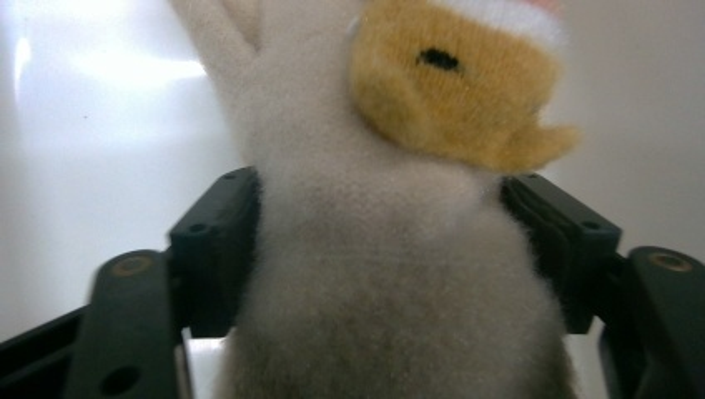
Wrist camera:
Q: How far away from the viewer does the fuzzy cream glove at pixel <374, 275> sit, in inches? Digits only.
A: 2.6
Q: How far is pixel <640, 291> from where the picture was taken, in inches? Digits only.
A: 2.4
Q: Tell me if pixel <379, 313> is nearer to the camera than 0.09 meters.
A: yes
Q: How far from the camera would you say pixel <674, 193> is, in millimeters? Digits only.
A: 156
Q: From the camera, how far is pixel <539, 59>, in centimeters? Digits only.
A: 6.7
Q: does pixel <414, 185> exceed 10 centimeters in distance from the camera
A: no
